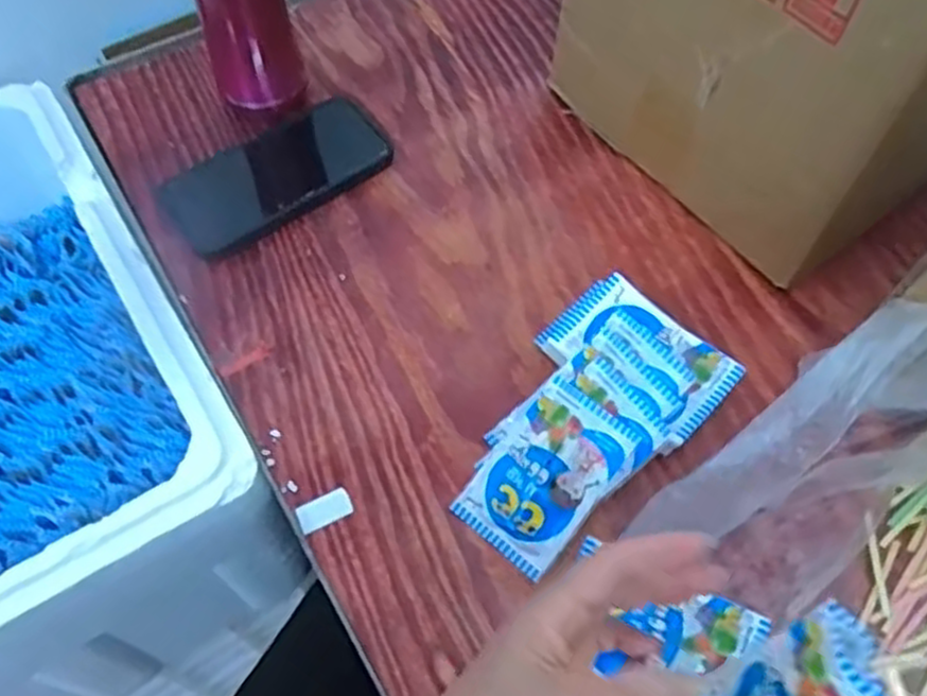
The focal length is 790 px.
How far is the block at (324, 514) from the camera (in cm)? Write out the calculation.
Opposite edges: (298, 523), (351, 498)
Actual span across the line of sight ≈ 3.5 cm
Span in the image = √((351 − 298)² + (523 − 498)²) = 59 px
Distance = focal length × actual span / span in the image = 790 × 3.5 / 59 = 46.9 cm
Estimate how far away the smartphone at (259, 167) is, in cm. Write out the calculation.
Opposite edges: (176, 228), (373, 121)
Actual span across the line of sight ≈ 17.2 cm
Span in the image = √((373 − 176)² + (228 − 121)²) = 224 px
Distance = focal length × actual span / span in the image = 790 × 17.2 / 224 = 60.7 cm
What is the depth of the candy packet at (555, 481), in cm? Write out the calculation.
Opposite edges: (603, 410), (490, 544)
Actual span across the line of sight ≈ 10.4 cm
Span in the image = √((603 − 490)² + (544 − 410)²) = 175 px
Distance = focal length × actual span / span in the image = 790 × 10.4 / 175 = 46.9 cm
